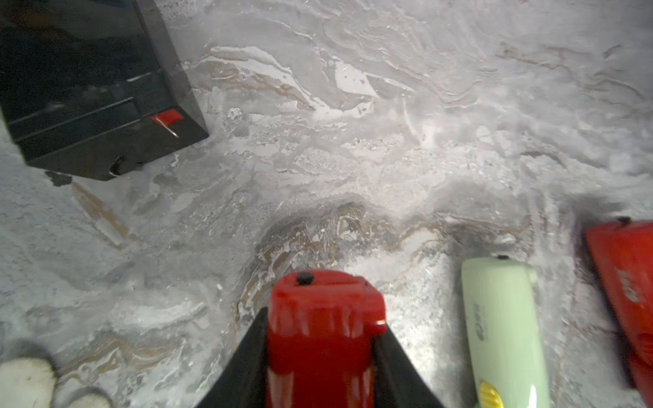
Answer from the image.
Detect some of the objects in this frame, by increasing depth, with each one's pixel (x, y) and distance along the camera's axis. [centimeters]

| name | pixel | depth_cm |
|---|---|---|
| black box | [98, 89] | 10.7 |
| light green bottle | [508, 360] | 13.6 |

